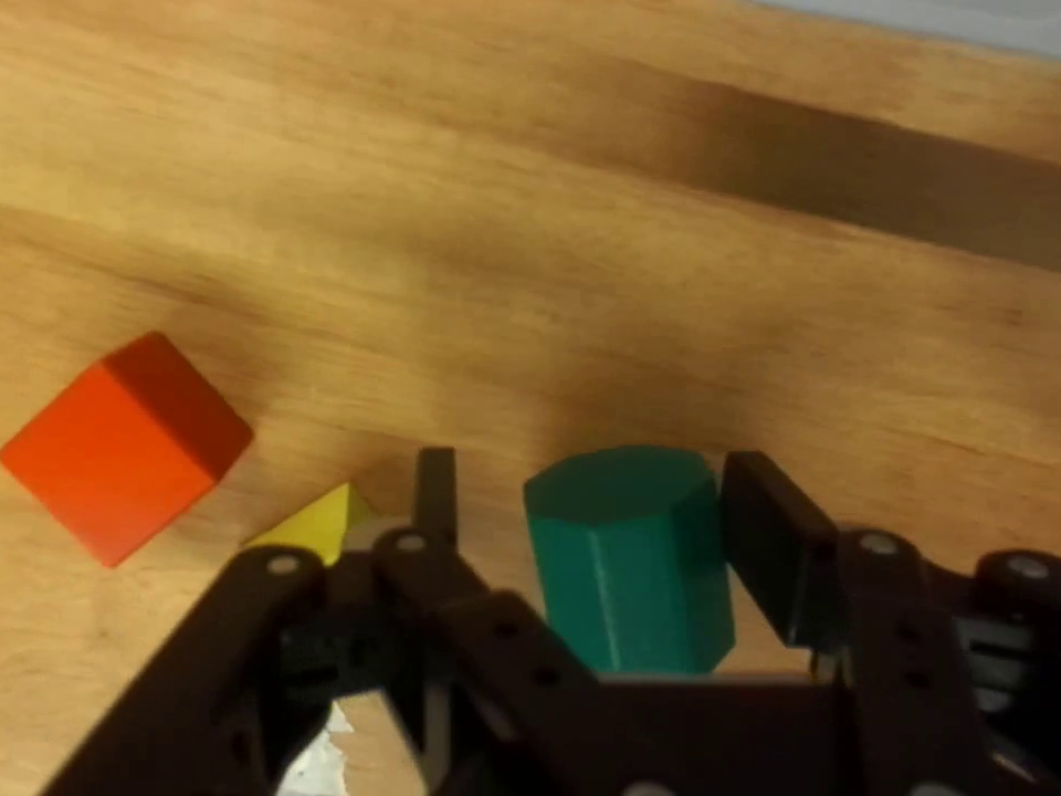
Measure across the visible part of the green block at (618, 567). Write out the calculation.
Actual span ≈ 3.6 cm
Opposite edges: (539, 580), (721, 551)
Span in the image = √((721 - 539)² + (580 - 551)²) = 184 px
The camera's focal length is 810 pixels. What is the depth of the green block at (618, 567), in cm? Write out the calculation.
Depth = focal length × actual span / span in the image = 810 × 3.6 / 184 = 15.8 cm
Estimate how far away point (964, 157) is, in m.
0.161
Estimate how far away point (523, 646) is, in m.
0.093
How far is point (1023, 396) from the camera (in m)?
0.175
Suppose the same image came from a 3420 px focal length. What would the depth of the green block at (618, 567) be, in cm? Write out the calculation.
Depth = focal length × actual span / span in the image = 3420 × 3.6 / 184 = 66.9 cm
